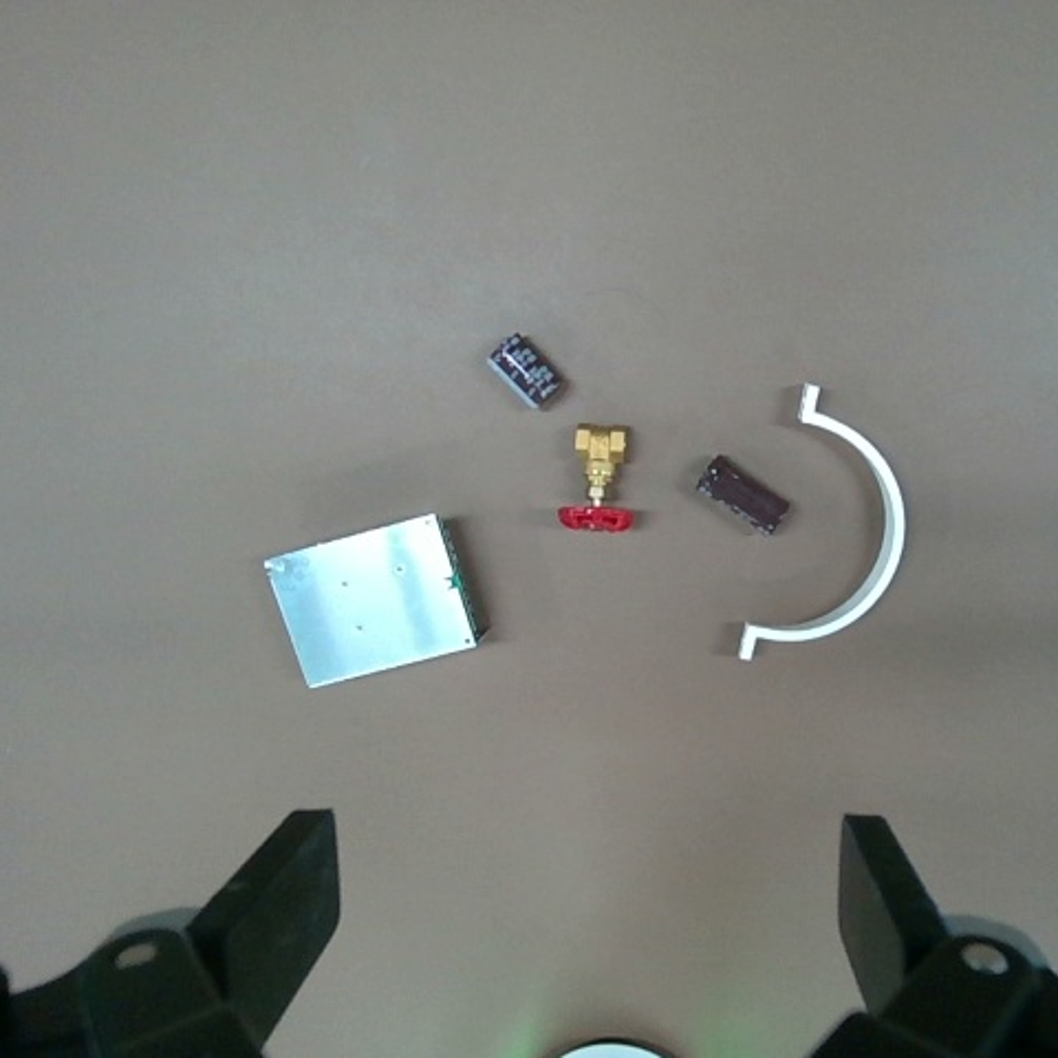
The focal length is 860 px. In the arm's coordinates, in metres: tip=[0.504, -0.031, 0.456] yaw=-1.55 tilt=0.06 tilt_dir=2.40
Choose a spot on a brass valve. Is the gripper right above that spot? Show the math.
Brass valve: at (598, 468)
Going straight down, the gripper lands at: (656, 538)
Offset right in the picture: about -0.038 m
Offset up in the picture: about 0.053 m
Picture right, in the arm's axes = (cos(yaw), sin(yaw)) = (cos(-1.55), sin(-1.55)) = (0.021, -1.000)
Picture up, in the arm's axes = (-sin(yaw), cos(yaw)) = (1.000, 0.021)
Move = offset right * picture right + offset up * picture up = -0.038 * (0.021, -1.000) + 0.053 * (1.000, 0.021) = (0.052, 0.039) m
Target = tip + move = (0.504, -0.031) + (0.052, 0.039) = (0.556, 0.008) m
Length of the move = sqrt(0.052^2 + 0.039^2) = 0.065 m
Lined up (within 0.02 m)? 0.065 >= 0.02, so no
